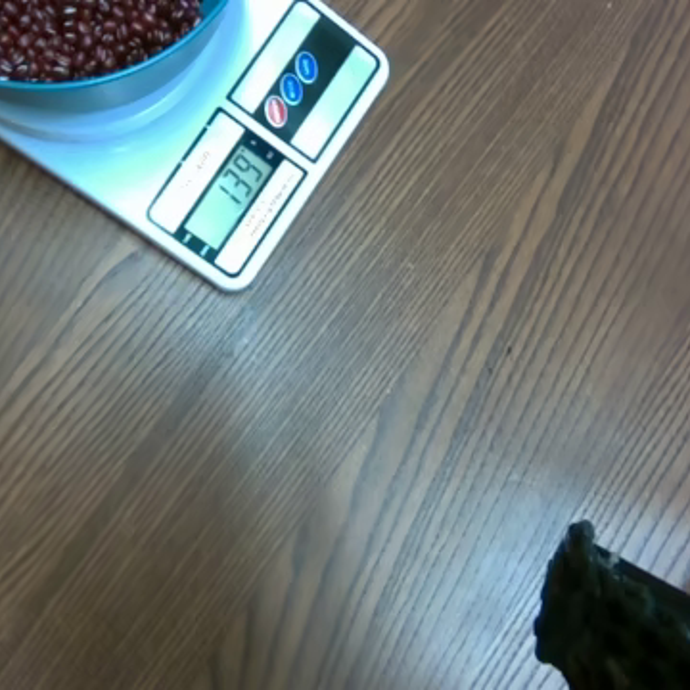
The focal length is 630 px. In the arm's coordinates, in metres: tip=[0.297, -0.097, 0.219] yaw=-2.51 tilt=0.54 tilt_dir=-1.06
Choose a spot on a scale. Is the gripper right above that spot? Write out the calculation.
Scale: pixel (200, 161)
Where the gripper would land: (226, 446)
Gap right in the picture: about -0.015 m
Gap up in the picture: about 0.141 m
Picture right, in the arm's axes = (cos(yaw), sin(yaw)) = (cos(-2.51), sin(-2.51)) = (-0.807, -0.590)
Picture up, in the arm's axes = (-sin(yaw), cos(yaw)) = (0.590, -0.807)
Move = gap right * picture right + gap up * picture up = -0.015 * (-0.807, -0.590) + 0.141 * (0.590, -0.807) = (0.095, -0.105) m
Target = tip + move = (0.297, -0.097) + (0.095, -0.105) = (0.392, -0.202) m
Length of the move = sqrt(0.095^2 + (-0.105)^2) = 0.142 m
Lined up (within 0.02 m)? 0.142 >= 0.02, so no
